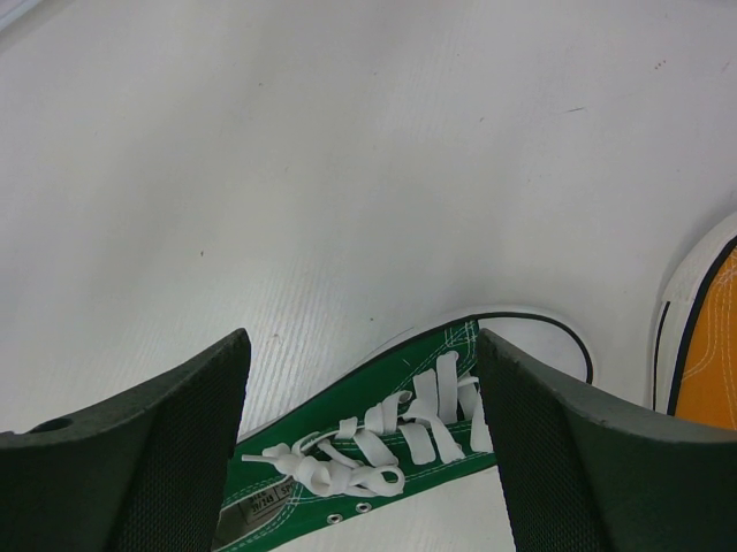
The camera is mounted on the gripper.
Is it point <440, 107> or point <587, 512> that's closer to the camera? Answer in a sentence. Answer: Of point <440, 107> and point <587, 512>, the lower depth value goes to point <587, 512>.
Checking: how far is point <587, 512> from point <440, 107>? Answer in a sentence. Answer: The real-world distance between point <587, 512> and point <440, 107> is approximately 11.6in.
Depth-wise, which is further back, point <599, 376> or point <68, 297>? Answer in a sentence. Answer: Of point <599, 376> and point <68, 297>, the one sitting further away is point <68, 297>.
Tell me how far into the scene point <344, 159> sits, measured from the camera. Answer in a sentence. Answer: Point <344, 159> sits 12.8in from the camera.
